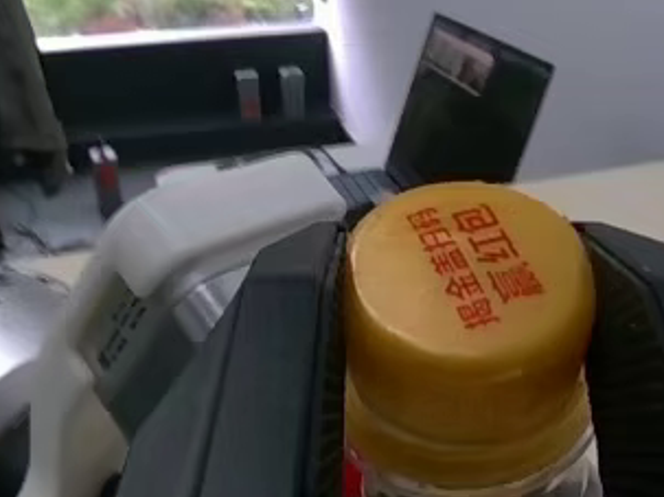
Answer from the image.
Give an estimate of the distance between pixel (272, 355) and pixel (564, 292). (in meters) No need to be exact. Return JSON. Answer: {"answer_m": 0.03}
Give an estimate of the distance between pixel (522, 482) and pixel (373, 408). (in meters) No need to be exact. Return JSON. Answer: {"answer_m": 0.02}
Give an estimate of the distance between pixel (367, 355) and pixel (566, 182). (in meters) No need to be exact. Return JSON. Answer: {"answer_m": 0.67}
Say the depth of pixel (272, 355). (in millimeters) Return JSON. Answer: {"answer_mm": 73}
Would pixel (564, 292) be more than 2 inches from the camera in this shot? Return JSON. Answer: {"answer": true}
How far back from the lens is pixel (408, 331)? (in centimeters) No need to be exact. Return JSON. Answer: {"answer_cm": 8}
